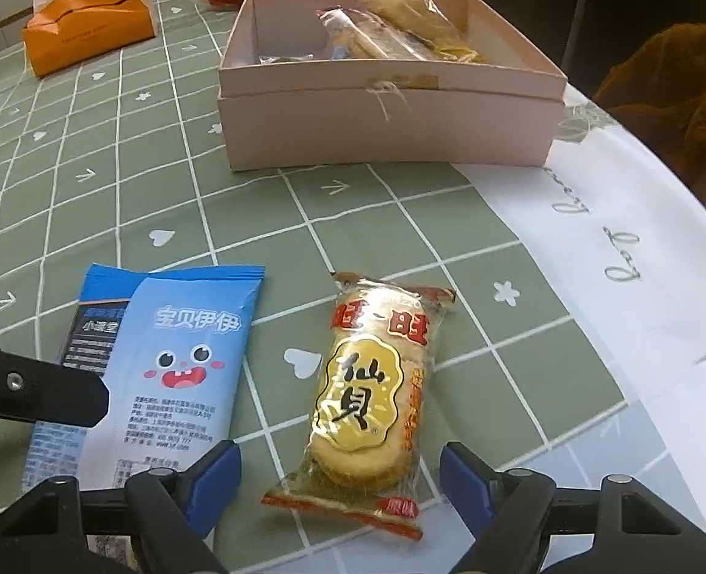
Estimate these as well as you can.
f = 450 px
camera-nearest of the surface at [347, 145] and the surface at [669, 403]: The surface at [669, 403].
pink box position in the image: [393, 107]
